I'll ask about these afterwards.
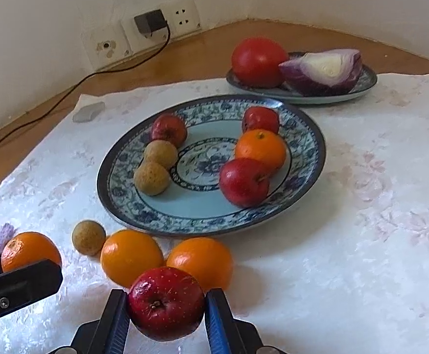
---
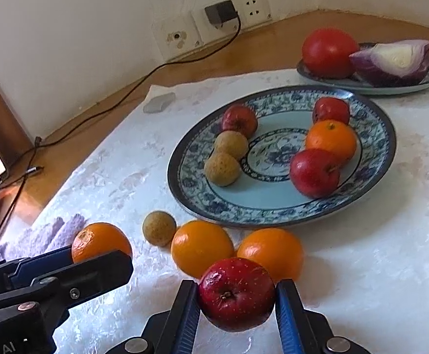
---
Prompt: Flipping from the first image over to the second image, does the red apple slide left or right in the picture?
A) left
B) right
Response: B)

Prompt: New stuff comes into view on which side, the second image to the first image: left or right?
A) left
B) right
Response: B)

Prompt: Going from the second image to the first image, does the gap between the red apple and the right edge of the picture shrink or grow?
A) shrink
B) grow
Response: B)

